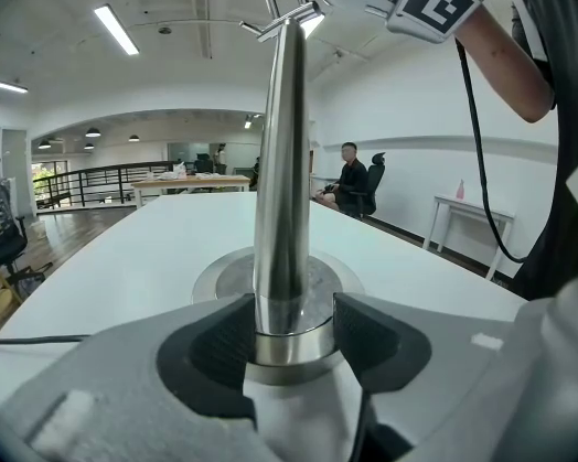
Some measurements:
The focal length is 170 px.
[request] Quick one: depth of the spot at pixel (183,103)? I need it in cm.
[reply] Around 259.3 cm.
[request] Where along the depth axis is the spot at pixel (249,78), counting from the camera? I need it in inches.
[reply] The depth is 109.6 in.
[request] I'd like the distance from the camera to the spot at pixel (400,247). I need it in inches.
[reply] 11.8 in, roughly.
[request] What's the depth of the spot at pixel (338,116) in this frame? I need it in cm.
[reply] Close to 304.8 cm.
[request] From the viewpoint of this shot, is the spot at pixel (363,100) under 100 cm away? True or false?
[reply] False
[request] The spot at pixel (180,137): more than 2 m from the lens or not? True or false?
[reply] True
